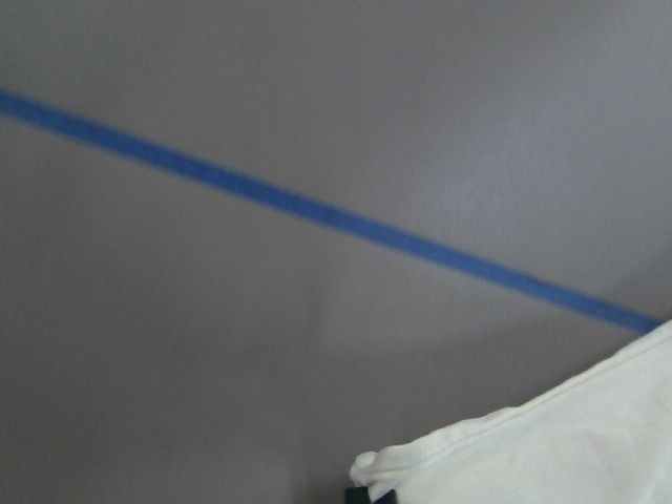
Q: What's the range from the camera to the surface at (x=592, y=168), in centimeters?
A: 28.9
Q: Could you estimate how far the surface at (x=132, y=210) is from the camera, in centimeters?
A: 22.1
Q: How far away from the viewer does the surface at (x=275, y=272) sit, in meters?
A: 0.227
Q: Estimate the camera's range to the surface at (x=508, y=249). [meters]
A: 0.255
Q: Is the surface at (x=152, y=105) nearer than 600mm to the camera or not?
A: Yep
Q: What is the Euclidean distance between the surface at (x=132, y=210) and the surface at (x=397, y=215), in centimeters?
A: 12.6
